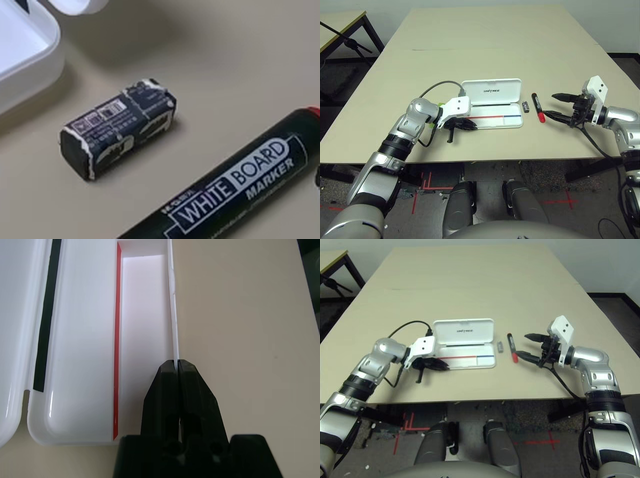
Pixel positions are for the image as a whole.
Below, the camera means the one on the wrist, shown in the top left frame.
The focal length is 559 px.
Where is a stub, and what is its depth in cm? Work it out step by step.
Position in the image: (119, 128)
Opposite edges: (68, 161), (168, 90)
Span in pixels = sqrt((168 - 68)^2 + (161 - 90)^2) = 123 px
Actual span: about 4.5 cm
Depth = focal length * actual span / span in pixels = 559 * 4.5 / 123 = 20.5 cm
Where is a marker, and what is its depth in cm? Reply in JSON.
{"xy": [180, 224], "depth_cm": 16.9}
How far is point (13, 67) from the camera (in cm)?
19.8
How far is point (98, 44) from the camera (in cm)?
23.2
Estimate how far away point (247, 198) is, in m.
0.18
